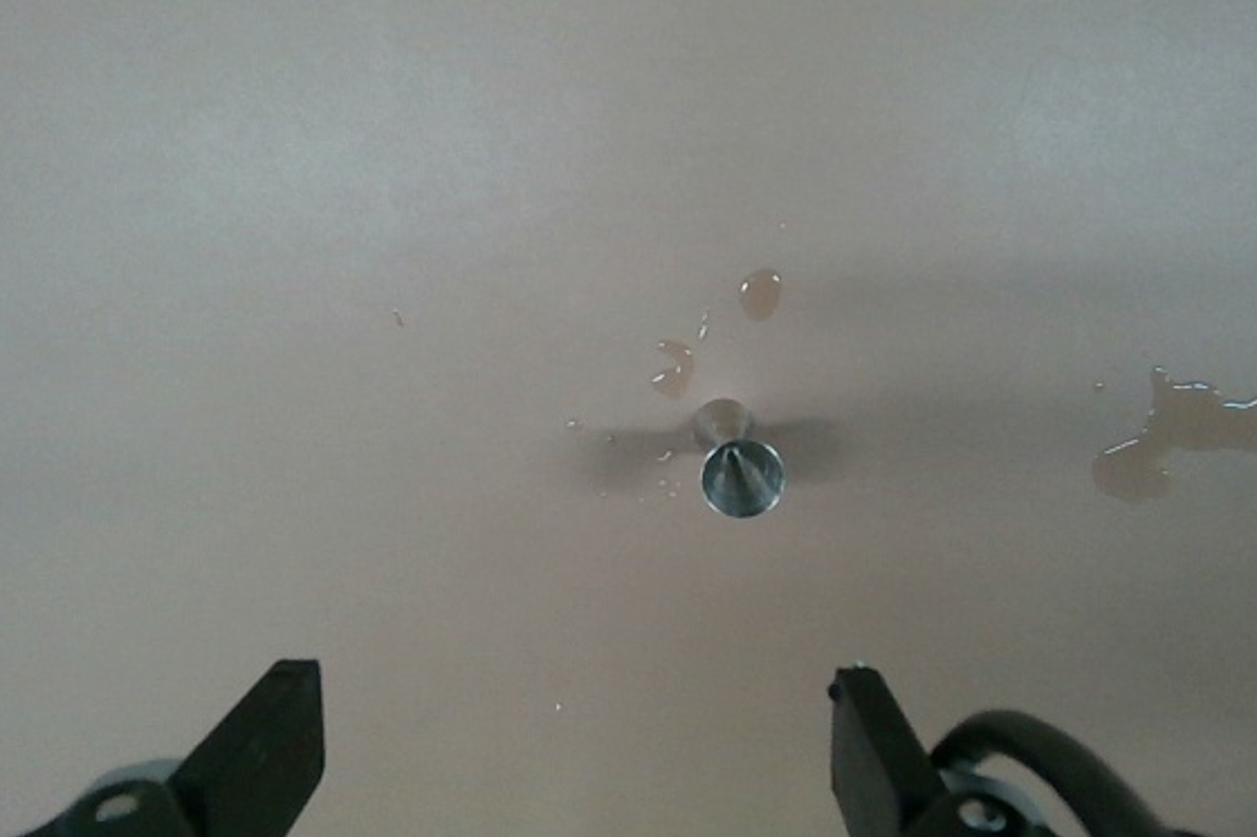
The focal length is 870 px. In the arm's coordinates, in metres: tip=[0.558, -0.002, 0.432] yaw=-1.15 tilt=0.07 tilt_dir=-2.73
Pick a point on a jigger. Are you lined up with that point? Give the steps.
Jigger: at (741, 479)
Where the gripper would land: (619, 372)
Error right in the image ≈ 0.072 m
Error up in the image ≈ -0.050 m
Image right, in the arm's axes = (cos(yaw), sin(yaw)) = (cos(-1.15), sin(-1.15)) = (0.408, -0.913)
Image up, in the arm's axes = (-sin(yaw), cos(yaw)) = (0.913, 0.408)
Move = error right × image right + error up × image up = 0.072 × (0.408, -0.913) + (-0.050) × (0.913, 0.408) = (-0.016, -0.086) m
Target = tip + move = (0.558, -0.002) + (-0.016, -0.086) = (0.542, -0.088) m
Length of the move = √((-0.016)² + (-0.086)²) = 0.087 m
Lined up (within 0.02 m)? 0.087 ≥ 0.02, so no
